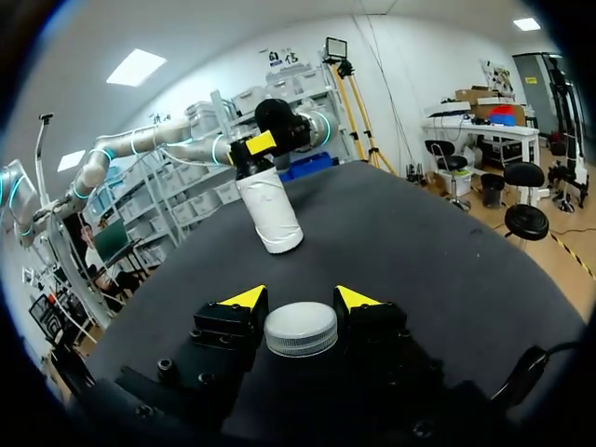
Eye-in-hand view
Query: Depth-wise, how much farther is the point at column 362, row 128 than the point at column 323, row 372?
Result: Roughly 1.86 m farther from the camera.
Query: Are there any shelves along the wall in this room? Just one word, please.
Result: Yes
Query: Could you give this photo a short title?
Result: Robot arms in a workshop
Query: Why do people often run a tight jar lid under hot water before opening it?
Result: The heat makes the lid expand slightly, so it loosens and turns more easily.
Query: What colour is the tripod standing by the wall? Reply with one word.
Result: Yellow
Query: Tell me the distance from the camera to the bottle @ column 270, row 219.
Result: The camera is 0.28 m from the bottle @ column 270, row 219.
